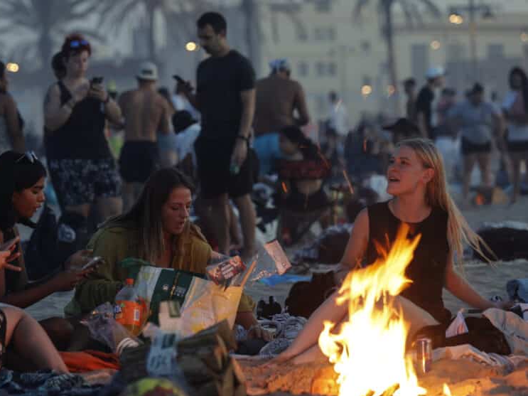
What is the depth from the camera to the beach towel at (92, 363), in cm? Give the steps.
Edges: (63, 362), (118, 359)
Real size parallel to the image plane ≈ 27.5 cm
Size in pixels = sqrt((118 - 63)^2 + (362 - 359)^2) = 55 px
Focal length ≈ 2040 px
Distance from the camera = focal length * real size / size in pixels = 2040 * 27.5 / 55 = 1020.0 cm
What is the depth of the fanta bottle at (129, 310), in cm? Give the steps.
Edges: (134, 280), (129, 332)
Real size parallel to the image plane ≈ 27.4 cm
Size in pixels = sqrt((134 - 129)^2 + (332 - 280)^2) = 52 px
Distance from the camera = focal length * real size / size in pixels = 2040 * 27.4 / 52 = 1074.9 cm
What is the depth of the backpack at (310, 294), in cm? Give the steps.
Edges: (333, 271), (289, 315)
Real size parallel to the image plane ≈ 38.1 cm
Size in pixels = sqrt((333 - 289)^2 + (315 - 271)^2) = 62 px
Distance from the camera = focal length * real size / size in pixels = 2040 * 38.1 / 62 = 1253.6 cm
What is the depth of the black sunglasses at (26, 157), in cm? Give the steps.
Edges: (18, 158), (37, 159)
Real size parallel to the image plane ≈ 9.9 cm
Size in pixels = sqrt((37 - 18)^2 + (159 - 158)^2) = 19 px
Distance from the camera = focal length * real size / size in pixels = 2040 * 9.9 / 19 = 1062.9 cm
